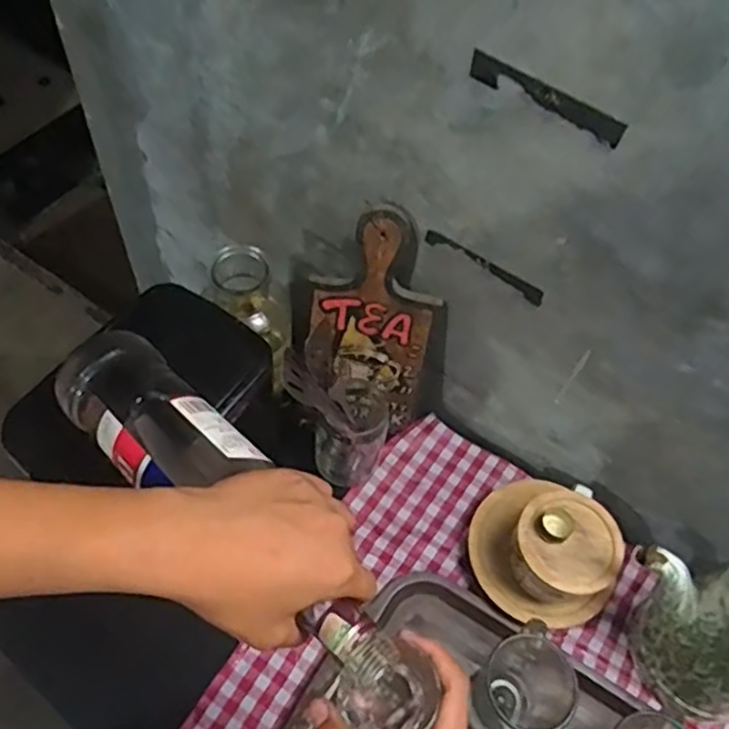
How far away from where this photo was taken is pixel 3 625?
2.235 feet

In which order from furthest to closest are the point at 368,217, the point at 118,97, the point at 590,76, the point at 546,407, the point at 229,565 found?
the point at 118,97 → the point at 546,407 → the point at 368,217 → the point at 590,76 → the point at 229,565

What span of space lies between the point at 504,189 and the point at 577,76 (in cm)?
12.0

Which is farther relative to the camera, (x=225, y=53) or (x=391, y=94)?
(x=225, y=53)

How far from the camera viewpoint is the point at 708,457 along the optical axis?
645mm

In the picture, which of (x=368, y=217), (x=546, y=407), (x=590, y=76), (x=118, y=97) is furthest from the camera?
(x=118, y=97)

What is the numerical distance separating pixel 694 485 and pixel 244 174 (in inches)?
22.94

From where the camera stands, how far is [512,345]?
0.706 metres

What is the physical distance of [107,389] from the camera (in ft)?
1.565

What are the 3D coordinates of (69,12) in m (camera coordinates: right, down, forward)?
(-0.331, -0.396, 0.775)

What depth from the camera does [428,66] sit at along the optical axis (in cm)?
53.4

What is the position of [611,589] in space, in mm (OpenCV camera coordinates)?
(263, 239, 733)

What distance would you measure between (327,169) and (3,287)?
1510 mm

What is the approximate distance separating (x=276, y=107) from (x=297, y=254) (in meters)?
0.204

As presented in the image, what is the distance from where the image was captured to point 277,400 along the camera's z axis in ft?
2.713

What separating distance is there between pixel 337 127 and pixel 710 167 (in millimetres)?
325

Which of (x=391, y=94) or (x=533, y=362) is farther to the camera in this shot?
(x=533, y=362)

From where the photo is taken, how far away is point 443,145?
0.578m

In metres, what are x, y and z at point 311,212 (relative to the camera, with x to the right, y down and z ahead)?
(-0.058, -0.166, 0.754)

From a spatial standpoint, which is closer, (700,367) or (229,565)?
(229,565)

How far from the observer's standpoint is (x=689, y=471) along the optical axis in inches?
26.57

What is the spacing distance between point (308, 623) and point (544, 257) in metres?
0.365

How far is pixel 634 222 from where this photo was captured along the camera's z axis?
20.32 inches
